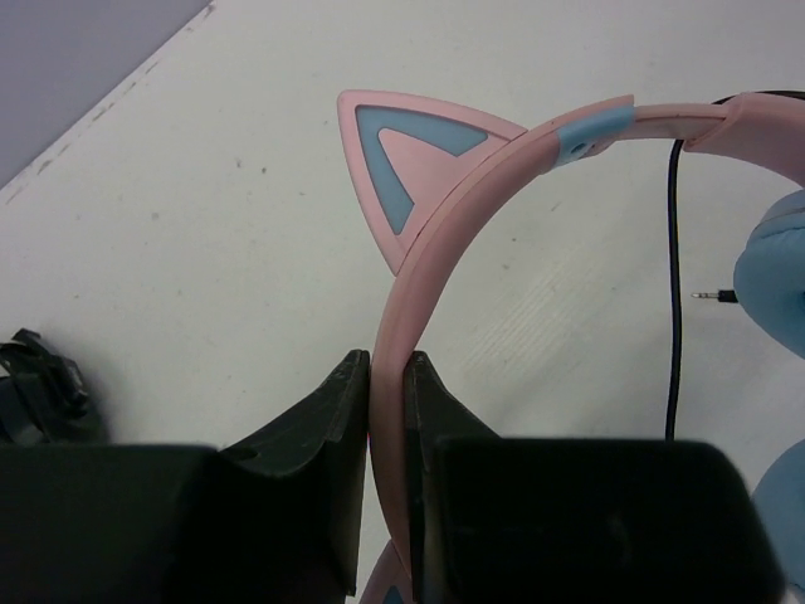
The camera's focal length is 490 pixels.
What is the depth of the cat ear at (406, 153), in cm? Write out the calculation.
Actual size ≈ 4.0 cm
Opposite edges: (342, 95), (449, 192)
Size in pixels = sqrt((449 - 342)^2 + (192 - 95)^2) = 144 px
Depth = focal length * actual size / size in pixels = 490 * 4.0 / 144 = 13.6 cm
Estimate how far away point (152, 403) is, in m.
0.388
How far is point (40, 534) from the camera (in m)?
0.031
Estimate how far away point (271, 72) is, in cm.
47.0
